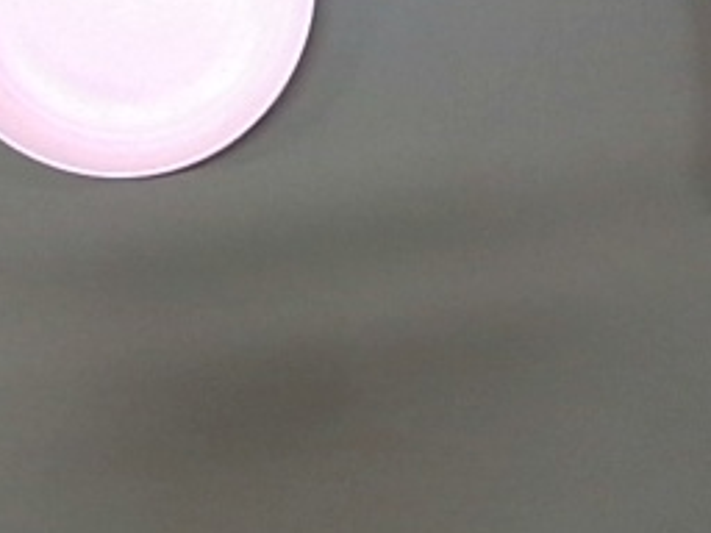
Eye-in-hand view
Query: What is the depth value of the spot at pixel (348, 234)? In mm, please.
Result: approx. 570 millimetres
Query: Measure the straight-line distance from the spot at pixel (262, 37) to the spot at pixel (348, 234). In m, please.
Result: approx. 0.113 metres
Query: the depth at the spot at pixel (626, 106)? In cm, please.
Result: approx. 55.9 centimetres
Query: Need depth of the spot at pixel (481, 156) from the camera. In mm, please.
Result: approx. 563 millimetres
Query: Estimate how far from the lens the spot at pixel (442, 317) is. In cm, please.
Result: approx. 58.3 centimetres
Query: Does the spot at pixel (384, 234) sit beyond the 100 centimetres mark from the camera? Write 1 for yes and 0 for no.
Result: 0
